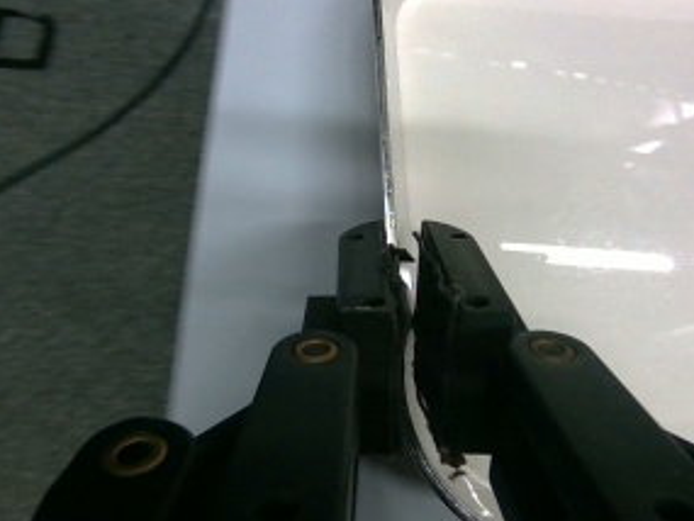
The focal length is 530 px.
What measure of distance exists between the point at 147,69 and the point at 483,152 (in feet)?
2.795

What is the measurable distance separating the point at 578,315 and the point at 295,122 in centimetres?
7.7

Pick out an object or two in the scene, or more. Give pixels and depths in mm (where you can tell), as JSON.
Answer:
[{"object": "white square dish", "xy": [617, 203], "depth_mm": 119}, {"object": "cable", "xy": [25, 171]}]

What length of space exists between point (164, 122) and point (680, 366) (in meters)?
0.830

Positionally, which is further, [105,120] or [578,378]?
[105,120]

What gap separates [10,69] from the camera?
820 mm

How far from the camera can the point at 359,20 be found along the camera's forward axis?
139 millimetres

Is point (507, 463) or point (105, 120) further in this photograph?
point (105, 120)

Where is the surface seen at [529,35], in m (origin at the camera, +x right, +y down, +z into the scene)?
(0.049, -0.060, 0.139)

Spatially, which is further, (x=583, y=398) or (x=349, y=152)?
(x=349, y=152)

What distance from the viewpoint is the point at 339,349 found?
0.236 feet

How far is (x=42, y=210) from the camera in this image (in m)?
0.759

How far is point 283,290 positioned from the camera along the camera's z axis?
0.115 m

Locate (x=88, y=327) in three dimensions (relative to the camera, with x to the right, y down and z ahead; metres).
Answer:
(-0.350, 0.090, 0.720)

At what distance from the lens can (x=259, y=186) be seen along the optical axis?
12.3 cm

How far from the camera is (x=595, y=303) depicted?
4.25 inches

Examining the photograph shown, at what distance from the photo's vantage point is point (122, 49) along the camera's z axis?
850 millimetres

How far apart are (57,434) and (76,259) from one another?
233 mm
